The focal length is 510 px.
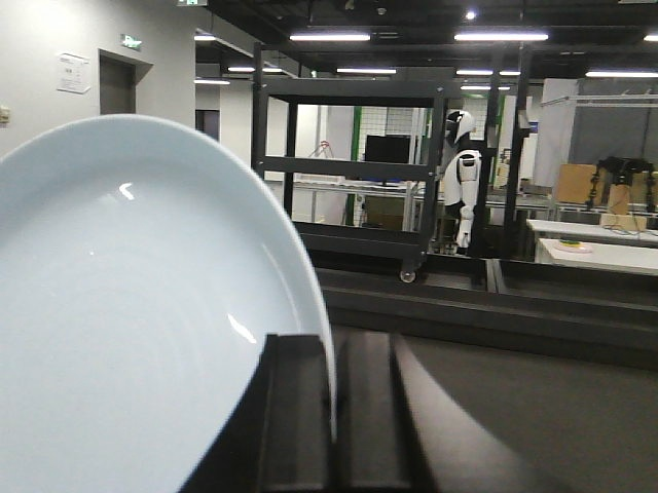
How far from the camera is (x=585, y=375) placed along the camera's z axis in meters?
0.96

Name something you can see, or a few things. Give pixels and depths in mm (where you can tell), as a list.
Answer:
- pale wall (52, 61)
- black wheeled rack (350, 163)
- white plate (134, 329): 168 mm
- doorway (114, 86)

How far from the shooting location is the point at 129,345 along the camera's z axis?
0.548 ft

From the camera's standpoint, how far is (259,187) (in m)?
0.15

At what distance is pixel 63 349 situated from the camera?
0.566 ft

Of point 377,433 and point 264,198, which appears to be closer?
point 377,433

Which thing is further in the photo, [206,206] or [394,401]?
[206,206]

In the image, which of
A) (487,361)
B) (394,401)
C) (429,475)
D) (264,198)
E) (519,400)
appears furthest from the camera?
(487,361)

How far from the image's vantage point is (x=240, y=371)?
0.520 ft

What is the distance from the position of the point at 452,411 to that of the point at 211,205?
0.11 m

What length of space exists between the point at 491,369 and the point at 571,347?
0.18m

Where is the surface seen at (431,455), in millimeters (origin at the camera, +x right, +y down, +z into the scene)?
(14, 32, 72)

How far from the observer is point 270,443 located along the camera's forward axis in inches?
3.07

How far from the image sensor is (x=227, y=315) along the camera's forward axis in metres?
0.16

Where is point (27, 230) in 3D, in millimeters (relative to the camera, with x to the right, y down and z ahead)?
(-108, 0, 183)

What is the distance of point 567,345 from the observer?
40.63 inches

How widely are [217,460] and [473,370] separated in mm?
971

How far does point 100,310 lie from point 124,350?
1.7 cm
